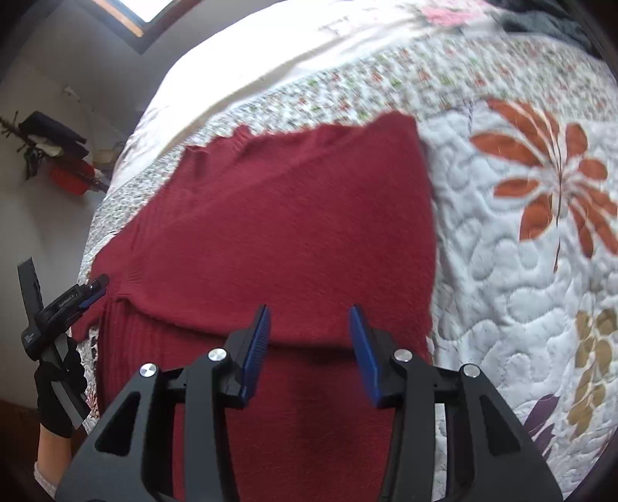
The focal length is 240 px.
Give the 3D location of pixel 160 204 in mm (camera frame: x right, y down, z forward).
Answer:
(-233, -76, 311)

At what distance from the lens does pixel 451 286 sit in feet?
0.423

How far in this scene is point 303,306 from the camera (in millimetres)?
155

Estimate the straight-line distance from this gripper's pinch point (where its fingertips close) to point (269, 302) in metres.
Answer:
0.049

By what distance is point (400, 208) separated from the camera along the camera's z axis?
142 mm

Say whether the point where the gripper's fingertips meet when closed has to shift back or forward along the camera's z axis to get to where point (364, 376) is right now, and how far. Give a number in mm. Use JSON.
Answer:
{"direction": "back", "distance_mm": 49}

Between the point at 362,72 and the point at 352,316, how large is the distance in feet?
0.933

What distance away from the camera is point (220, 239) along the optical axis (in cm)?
21.5

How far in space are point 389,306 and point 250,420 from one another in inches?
5.15

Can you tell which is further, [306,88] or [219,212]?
[306,88]

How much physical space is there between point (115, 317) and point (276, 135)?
0.352m

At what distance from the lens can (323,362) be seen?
137 millimetres

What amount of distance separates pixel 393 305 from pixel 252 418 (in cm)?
13.0

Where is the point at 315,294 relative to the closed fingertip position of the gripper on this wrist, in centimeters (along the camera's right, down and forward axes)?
(0.3, -1.0, 2.5)

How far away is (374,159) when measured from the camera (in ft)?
0.517

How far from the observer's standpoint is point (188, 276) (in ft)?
0.715

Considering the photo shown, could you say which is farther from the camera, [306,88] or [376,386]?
[306,88]

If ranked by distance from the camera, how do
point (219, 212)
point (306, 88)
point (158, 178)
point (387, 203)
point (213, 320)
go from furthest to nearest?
point (158, 178)
point (306, 88)
point (219, 212)
point (213, 320)
point (387, 203)

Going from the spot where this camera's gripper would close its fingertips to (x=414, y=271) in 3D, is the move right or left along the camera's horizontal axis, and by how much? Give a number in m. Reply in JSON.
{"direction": "right", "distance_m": 0.058}

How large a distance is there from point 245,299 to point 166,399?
119 millimetres

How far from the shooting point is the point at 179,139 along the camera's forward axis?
0.391 metres

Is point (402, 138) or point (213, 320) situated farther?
point (213, 320)

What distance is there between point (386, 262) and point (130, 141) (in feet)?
3.263

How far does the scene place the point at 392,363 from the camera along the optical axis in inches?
2.89

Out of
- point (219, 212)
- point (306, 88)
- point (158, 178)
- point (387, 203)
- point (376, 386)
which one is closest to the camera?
point (376, 386)

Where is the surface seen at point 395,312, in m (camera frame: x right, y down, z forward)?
(0.048, 0.033, 0.124)

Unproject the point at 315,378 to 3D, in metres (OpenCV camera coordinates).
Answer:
(0.004, 0.079, 0.136)
